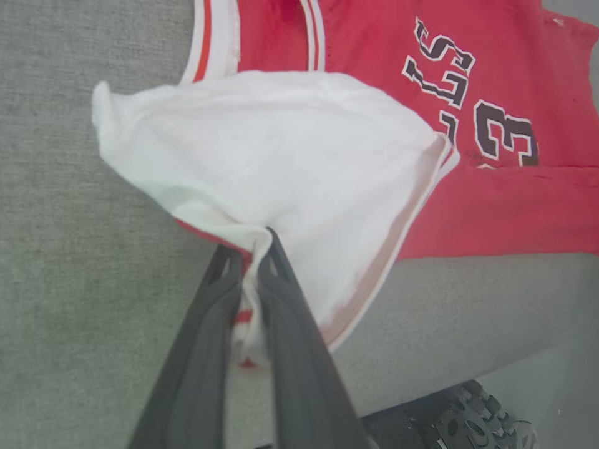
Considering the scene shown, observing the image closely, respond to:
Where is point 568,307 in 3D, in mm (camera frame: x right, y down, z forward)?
(254, 79, 315)

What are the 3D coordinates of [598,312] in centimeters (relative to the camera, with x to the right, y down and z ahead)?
(31.2, 9.2, 34.7)

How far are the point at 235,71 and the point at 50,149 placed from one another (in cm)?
9.1

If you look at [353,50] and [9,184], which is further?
[353,50]

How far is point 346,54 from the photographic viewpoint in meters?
0.184

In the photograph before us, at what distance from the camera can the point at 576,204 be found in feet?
0.932

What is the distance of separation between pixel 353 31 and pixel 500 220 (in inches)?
6.73

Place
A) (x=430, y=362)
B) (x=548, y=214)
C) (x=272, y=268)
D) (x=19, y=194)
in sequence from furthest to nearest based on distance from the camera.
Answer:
(x=548, y=214) > (x=430, y=362) > (x=19, y=194) > (x=272, y=268)

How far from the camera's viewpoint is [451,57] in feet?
0.760

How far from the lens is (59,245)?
11.6 cm

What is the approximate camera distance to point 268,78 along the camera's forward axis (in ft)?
0.432

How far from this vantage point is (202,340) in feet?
0.207

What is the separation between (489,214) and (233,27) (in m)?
0.210

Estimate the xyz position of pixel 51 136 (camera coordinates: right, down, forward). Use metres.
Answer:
(-0.104, -0.037, 0.115)

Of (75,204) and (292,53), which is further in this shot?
(292,53)

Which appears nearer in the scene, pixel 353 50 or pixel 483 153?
pixel 353 50

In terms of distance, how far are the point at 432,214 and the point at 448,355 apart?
11.0 cm

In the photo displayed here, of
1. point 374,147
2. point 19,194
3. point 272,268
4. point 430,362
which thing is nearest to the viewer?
point 272,268

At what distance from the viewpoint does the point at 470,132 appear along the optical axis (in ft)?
0.769

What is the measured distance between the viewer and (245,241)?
0.305 feet

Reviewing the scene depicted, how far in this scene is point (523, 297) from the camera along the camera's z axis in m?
0.277

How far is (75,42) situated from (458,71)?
0.805 ft

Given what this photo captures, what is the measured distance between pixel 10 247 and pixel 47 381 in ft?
0.190
